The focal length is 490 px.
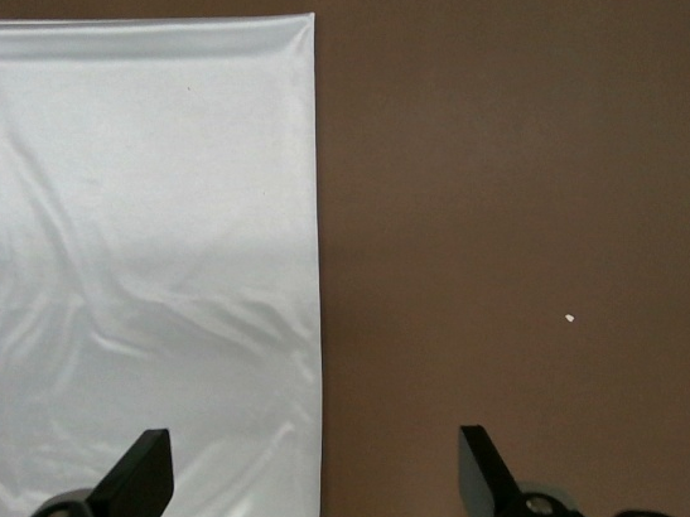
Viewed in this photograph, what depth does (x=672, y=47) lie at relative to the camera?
0.54 m

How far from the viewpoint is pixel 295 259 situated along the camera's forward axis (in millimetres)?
593

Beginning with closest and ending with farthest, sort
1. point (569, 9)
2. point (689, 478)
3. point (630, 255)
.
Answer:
1. point (569, 9)
2. point (630, 255)
3. point (689, 478)

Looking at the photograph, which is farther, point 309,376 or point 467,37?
point 309,376

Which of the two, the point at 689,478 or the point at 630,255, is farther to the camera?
the point at 689,478

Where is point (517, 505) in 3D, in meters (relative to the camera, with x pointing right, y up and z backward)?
(0.038, -0.054, -0.106)

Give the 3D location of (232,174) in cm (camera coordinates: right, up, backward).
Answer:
(-13.3, 10.0, -58.1)

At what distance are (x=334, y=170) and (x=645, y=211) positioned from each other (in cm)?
36.7

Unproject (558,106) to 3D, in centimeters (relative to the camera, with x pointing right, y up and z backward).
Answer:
(24.4, 17.4, -55.2)

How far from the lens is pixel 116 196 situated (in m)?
0.59

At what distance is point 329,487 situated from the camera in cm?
63.7

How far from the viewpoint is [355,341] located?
1.987ft

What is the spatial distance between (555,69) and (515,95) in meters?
0.05

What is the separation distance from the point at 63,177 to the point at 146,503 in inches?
22.32

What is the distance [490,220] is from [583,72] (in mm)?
195

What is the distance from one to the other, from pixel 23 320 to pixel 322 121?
1.499 feet

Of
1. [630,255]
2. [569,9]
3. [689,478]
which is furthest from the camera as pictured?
[689,478]

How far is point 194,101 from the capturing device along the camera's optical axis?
1.871ft

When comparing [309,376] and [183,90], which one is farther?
[309,376]

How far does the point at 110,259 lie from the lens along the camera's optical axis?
0.60 meters

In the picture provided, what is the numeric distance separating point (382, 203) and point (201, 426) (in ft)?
1.21

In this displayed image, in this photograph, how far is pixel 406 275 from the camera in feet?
1.94

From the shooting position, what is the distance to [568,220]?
0.57 meters
